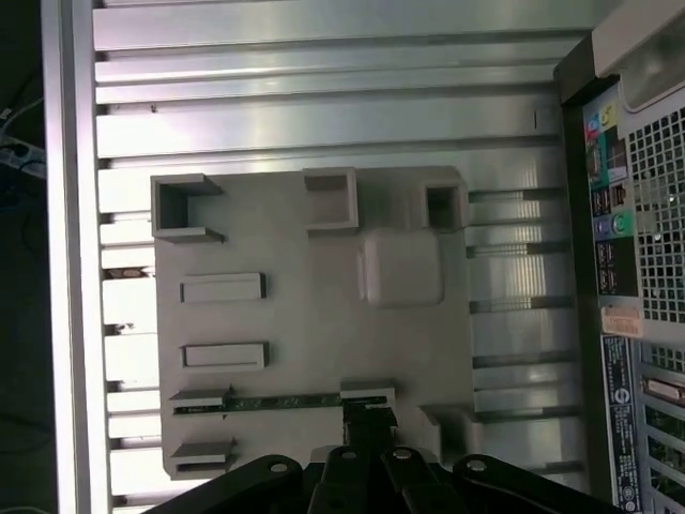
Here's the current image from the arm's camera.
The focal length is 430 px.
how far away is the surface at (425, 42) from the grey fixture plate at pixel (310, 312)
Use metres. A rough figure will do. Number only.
0.21
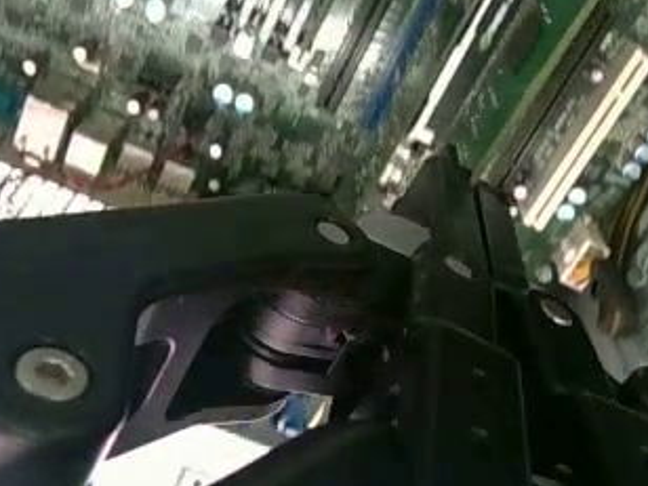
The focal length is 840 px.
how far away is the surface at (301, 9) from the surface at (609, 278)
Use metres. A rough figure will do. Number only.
0.16
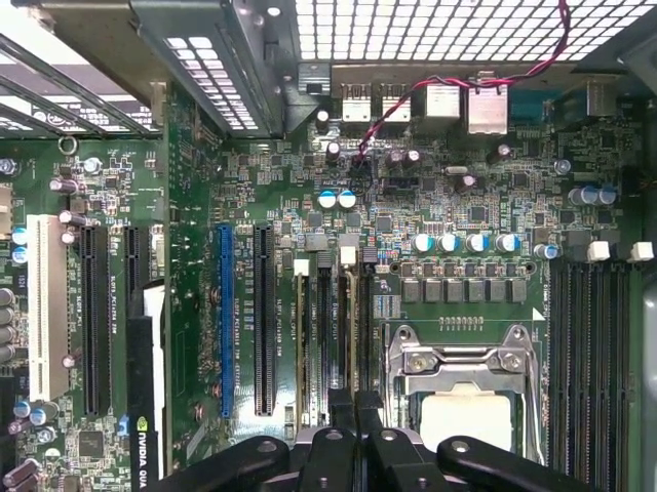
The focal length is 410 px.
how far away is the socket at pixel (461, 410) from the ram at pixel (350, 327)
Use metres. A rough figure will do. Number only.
0.07
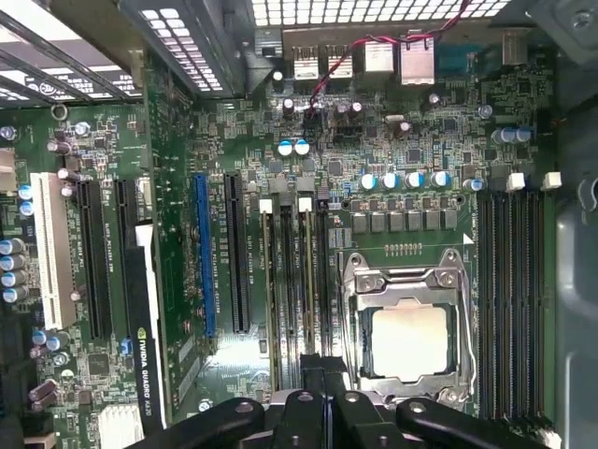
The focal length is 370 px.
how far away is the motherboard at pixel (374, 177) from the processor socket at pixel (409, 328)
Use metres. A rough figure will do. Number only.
0.09
